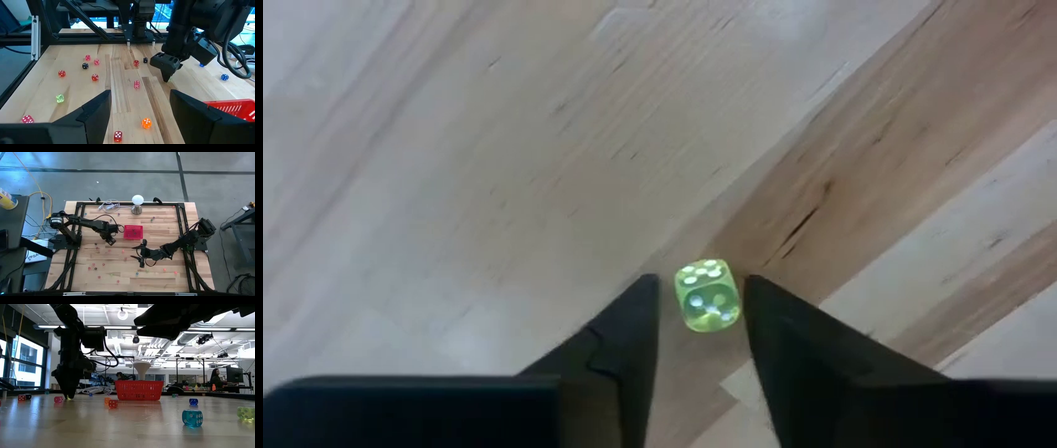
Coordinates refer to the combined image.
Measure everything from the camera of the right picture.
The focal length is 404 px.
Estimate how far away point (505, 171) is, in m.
0.097
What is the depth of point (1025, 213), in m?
0.111
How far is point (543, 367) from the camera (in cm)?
6.1
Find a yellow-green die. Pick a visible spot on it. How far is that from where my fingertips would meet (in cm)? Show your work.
Where the fingertips would meet: pixel (700, 298), depth ≈ 11.0 cm
Yellow-green die: pixel (706, 296), depth ≈ 10.3 cm
Forward = object depth − fingertip depth = 10.3 − 11.0 = -0.7 cm
Right of the fingertips ≈ 0.1 cm
Down from the fingertips ≈ -0.1 cm
Distance = √(forward² + right² + down²) = √((-0.7)² + 0.1² + (-0.1)²) = 0.7 cm
